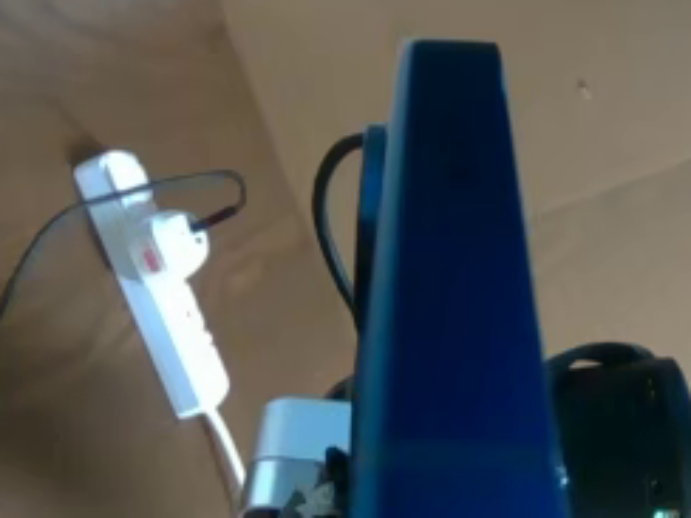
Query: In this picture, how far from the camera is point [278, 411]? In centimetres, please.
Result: 17.8 cm
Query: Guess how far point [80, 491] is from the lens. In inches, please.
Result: 23.0 in
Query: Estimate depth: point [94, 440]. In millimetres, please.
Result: 612 mm
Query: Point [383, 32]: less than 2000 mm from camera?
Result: yes
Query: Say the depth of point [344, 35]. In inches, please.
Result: 41.1 in
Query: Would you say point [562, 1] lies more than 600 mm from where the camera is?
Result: yes
